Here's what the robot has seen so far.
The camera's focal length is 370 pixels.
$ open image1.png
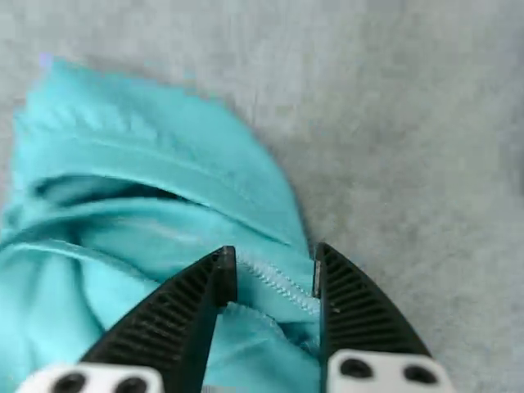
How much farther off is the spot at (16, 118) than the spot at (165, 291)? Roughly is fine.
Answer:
7 centimetres.
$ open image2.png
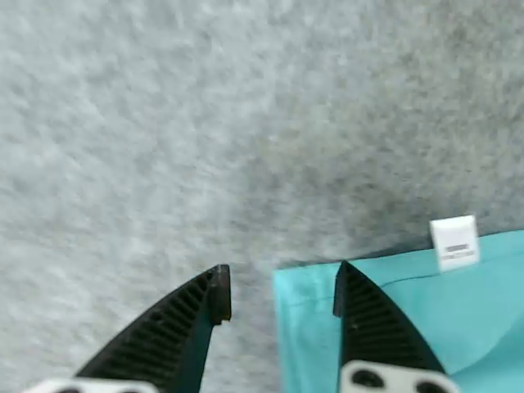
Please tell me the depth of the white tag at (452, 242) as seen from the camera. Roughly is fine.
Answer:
14 centimetres.
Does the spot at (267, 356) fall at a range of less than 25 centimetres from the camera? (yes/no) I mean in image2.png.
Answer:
Yes.
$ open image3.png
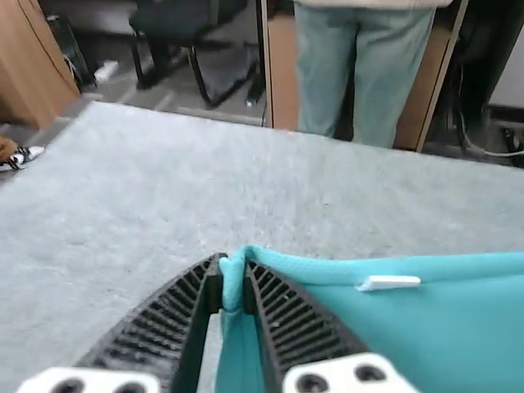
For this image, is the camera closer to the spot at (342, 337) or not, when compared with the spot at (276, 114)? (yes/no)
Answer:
Yes.
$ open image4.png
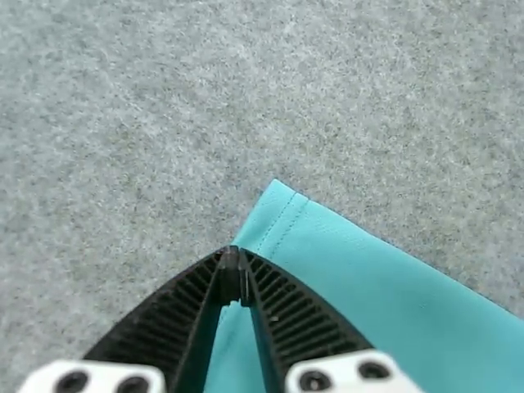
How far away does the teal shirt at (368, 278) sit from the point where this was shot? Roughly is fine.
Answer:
16 centimetres.
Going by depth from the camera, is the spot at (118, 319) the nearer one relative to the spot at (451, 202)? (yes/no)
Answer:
Yes.
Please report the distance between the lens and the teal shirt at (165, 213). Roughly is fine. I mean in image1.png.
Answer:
16 centimetres.
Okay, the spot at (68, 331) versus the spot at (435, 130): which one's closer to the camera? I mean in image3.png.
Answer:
The spot at (68, 331).
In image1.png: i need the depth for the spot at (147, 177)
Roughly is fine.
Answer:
15 centimetres.
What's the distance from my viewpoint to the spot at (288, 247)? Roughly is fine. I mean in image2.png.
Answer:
14 centimetres.
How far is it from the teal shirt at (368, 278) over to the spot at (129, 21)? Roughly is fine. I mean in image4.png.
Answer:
17 centimetres.
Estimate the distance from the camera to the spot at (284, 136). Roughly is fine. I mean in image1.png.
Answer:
20 centimetres.
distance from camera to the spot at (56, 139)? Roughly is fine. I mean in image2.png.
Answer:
12 centimetres.
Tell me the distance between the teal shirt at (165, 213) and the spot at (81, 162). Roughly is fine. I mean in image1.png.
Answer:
4 centimetres.
